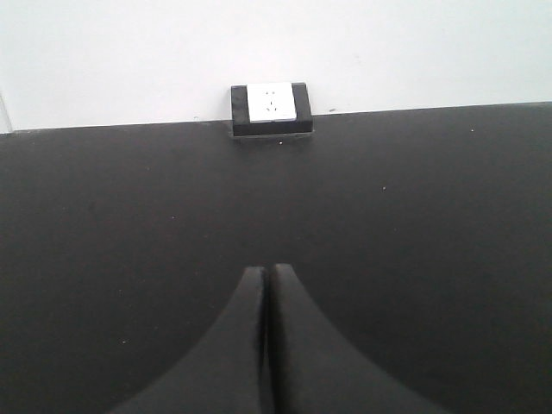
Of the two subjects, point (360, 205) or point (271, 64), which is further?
point (271, 64)

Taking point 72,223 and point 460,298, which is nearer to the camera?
point 460,298

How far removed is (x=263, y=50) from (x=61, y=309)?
55.8cm

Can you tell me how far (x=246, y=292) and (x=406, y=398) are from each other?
1.86 inches

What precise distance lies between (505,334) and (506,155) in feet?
1.272

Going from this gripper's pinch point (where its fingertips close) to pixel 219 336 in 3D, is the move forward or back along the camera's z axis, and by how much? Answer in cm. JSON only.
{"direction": "back", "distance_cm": 4.0}

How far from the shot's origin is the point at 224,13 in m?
0.745

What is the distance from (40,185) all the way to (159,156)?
0.180 m

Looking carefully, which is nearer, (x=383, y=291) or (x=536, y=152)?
(x=383, y=291)

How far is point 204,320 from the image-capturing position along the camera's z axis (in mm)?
395

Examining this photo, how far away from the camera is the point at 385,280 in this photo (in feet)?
1.420

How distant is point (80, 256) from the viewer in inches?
18.92

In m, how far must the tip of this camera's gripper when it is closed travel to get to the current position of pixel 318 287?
0.318

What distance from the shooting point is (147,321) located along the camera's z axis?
0.396 meters

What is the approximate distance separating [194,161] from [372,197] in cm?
28.6

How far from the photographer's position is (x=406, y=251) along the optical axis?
47.3 centimetres

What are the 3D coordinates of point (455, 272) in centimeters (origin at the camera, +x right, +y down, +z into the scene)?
(19.3, 8.7, 44.1)

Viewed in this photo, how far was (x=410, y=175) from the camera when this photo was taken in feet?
2.048

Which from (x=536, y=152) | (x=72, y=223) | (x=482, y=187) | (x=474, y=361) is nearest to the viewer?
(x=474, y=361)

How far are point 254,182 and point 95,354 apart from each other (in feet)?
1.055

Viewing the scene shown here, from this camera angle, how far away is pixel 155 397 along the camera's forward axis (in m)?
0.061

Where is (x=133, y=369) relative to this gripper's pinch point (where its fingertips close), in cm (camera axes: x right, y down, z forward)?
(-11.1, 11.9, 23.1)

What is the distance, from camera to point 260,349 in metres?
0.083

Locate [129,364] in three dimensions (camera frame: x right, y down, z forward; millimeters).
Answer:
(-115, 147, 356)

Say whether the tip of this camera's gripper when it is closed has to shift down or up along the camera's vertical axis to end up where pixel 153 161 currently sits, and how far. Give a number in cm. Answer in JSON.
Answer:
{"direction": "up", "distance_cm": 7.3}

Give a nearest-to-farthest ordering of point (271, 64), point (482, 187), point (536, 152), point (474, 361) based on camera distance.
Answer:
point (474, 361) → point (482, 187) → point (536, 152) → point (271, 64)

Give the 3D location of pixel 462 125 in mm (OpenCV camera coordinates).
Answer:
(355, -114, 781)
